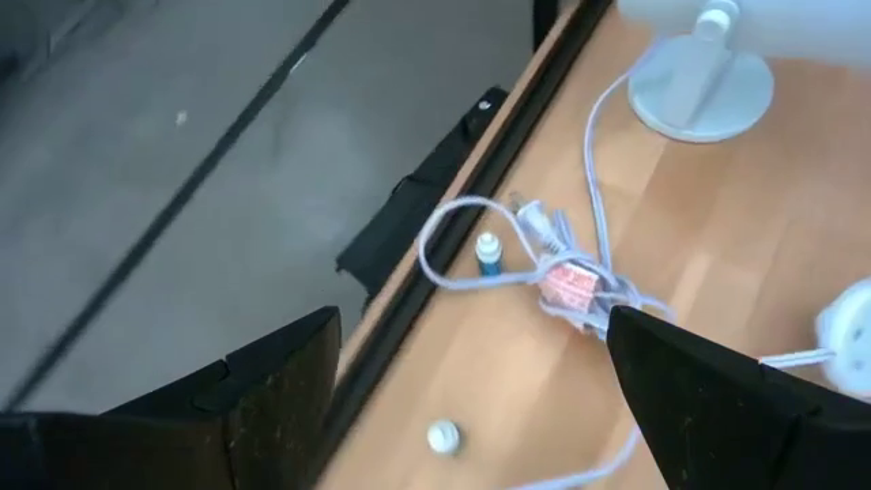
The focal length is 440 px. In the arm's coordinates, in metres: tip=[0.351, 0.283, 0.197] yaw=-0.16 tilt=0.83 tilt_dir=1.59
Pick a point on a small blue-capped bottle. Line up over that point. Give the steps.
Small blue-capped bottle: pixel (487, 255)
Going straight down, the gripper lands at: (515, 417)
Error right in the picture ≈ -0.009 m
Error up in the picture ≈ 0.102 m
Picture right, in the arm's axes = (cos(yaw), sin(yaw)) = (cos(-0.16), sin(-0.16)) = (0.987, -0.159)
Picture up, in the arm's axes = (-sin(yaw), cos(yaw)) = (0.159, 0.987)
Move = error right × picture right + error up × picture up = -0.009 × (0.987, -0.159) + 0.102 × (0.159, 0.987) = (0.007, 0.102) m
Target = tip + move = (0.351, 0.283) + (0.007, 0.102) = (0.358, 0.385) m
Length of the move = √(0.007² + 0.102²) = 0.102 m
Lined up to begin with (within 0.02 m)? 0.102 ≥ 0.02, so no
